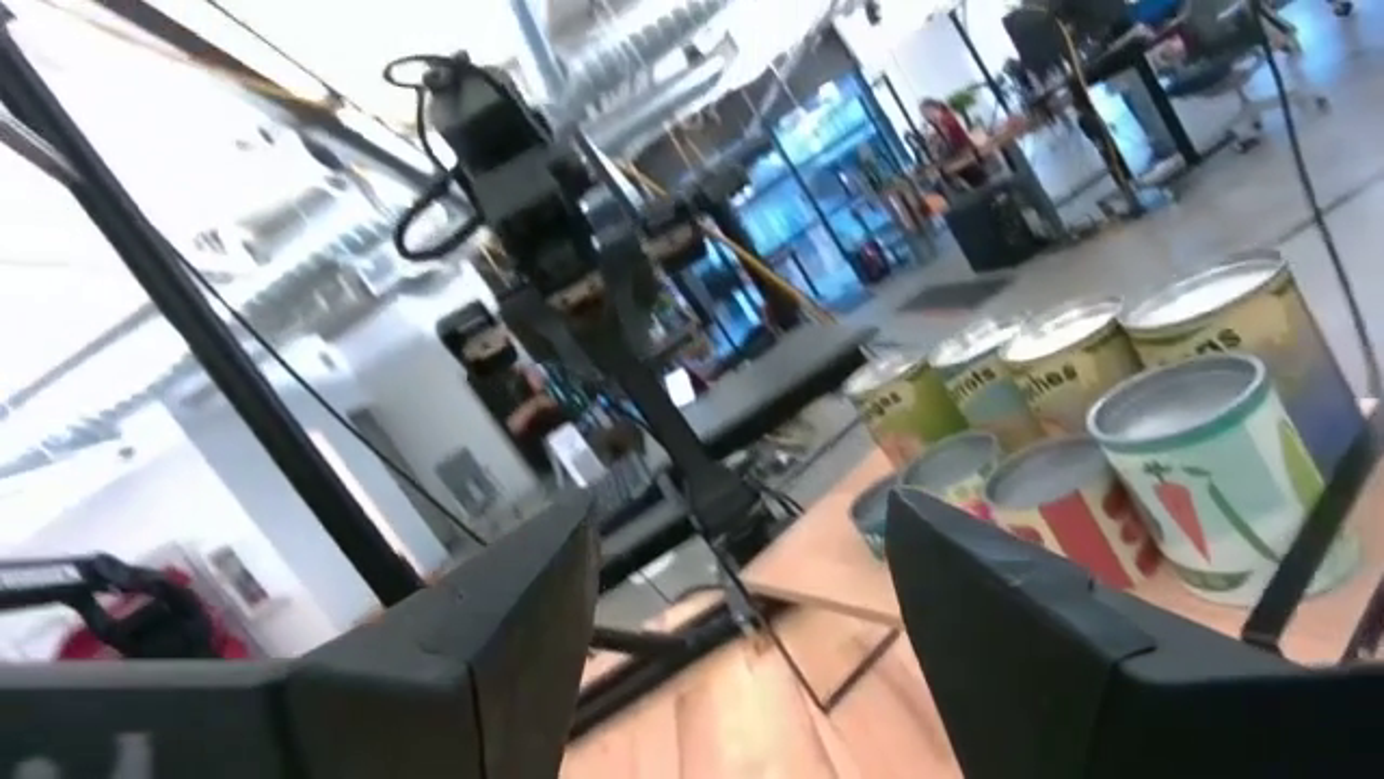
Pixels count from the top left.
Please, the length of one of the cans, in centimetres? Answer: 9.0 cm
